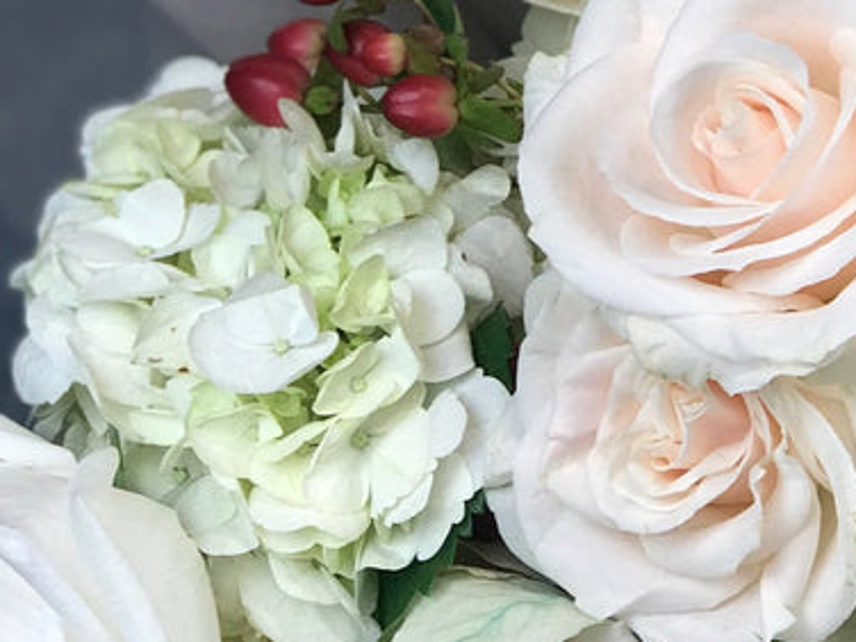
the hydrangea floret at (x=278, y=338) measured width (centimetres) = 12
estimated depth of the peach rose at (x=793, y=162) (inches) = 25
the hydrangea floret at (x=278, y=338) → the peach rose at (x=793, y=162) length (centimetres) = 12
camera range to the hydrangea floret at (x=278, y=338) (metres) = 0.71
